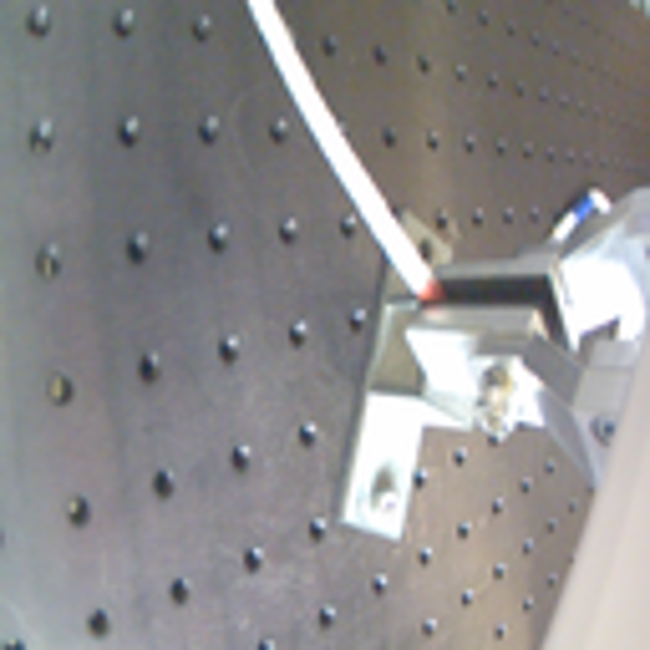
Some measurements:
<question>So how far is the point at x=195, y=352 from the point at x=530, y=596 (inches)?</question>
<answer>Taking depth into account, the point at x=195, y=352 and the point at x=530, y=596 are 7.9 in apart.</answer>
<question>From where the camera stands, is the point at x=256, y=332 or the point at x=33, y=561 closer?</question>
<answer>Of the point at x=33, y=561 and the point at x=256, y=332, the one nearer the lens is the point at x=33, y=561.</answer>
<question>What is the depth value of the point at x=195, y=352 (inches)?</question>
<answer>The camera is separated from the point at x=195, y=352 by 5.9 in.</answer>
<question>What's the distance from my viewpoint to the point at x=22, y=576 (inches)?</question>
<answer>The estimated depth of the point at x=22, y=576 from the camera is 4.7 in.</answer>
